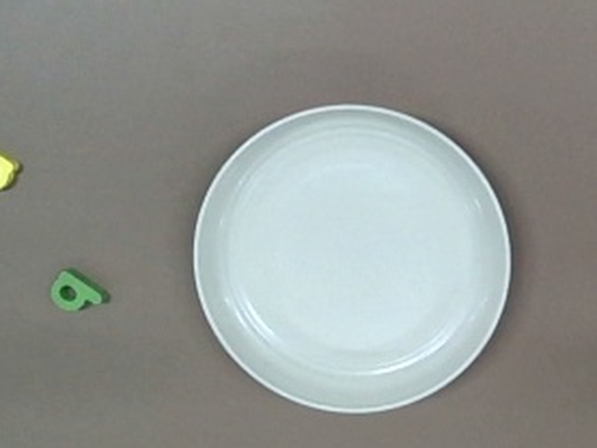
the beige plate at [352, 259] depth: 544 millimetres
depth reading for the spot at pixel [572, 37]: 492 millimetres
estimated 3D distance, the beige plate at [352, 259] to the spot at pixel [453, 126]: 108 millimetres
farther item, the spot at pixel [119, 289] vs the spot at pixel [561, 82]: the spot at pixel [119, 289]
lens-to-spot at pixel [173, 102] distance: 551 millimetres
